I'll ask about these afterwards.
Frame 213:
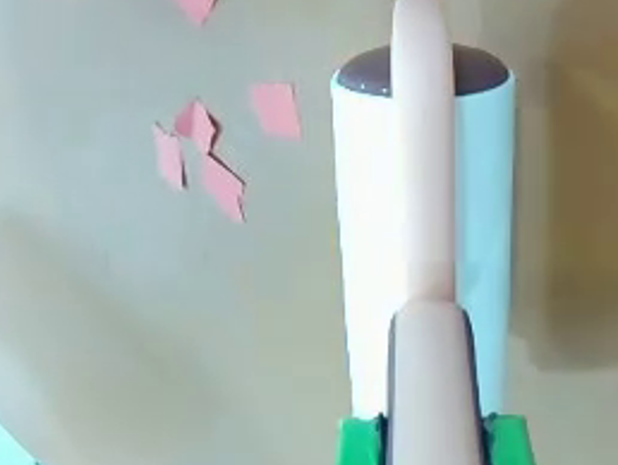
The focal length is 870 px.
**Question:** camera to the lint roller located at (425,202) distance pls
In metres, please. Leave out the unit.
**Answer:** 0.170

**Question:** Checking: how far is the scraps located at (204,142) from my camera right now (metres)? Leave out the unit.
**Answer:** 0.367

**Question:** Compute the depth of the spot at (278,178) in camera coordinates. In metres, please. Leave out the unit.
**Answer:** 0.339

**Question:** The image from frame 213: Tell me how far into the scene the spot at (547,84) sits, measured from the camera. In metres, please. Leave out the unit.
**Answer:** 0.233

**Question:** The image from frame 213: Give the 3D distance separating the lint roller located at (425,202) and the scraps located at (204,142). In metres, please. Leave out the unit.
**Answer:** 0.211

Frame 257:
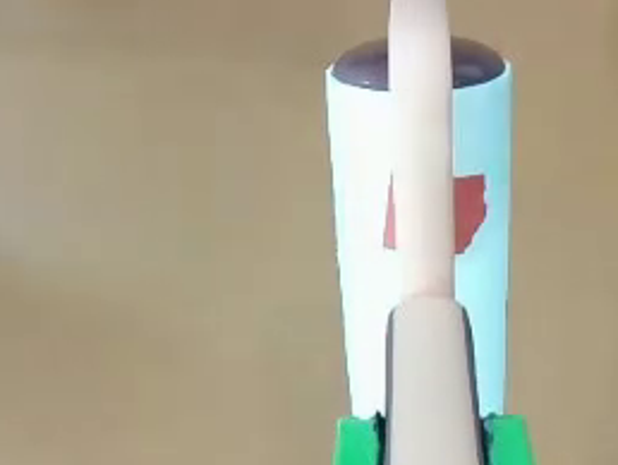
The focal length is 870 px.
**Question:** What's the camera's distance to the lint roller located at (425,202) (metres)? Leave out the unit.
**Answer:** 0.168

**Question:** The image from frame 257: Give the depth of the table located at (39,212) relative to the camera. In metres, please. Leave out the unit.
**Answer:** 0.533

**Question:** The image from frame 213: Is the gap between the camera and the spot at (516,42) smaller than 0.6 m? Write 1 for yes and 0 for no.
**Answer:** 1

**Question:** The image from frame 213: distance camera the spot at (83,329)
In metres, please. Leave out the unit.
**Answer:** 0.558

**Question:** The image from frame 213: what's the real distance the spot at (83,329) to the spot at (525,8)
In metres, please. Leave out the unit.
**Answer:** 0.409

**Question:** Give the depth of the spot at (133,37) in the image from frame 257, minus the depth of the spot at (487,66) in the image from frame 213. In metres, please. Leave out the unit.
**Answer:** 0.288

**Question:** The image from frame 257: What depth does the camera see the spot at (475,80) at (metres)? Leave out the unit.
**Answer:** 0.182

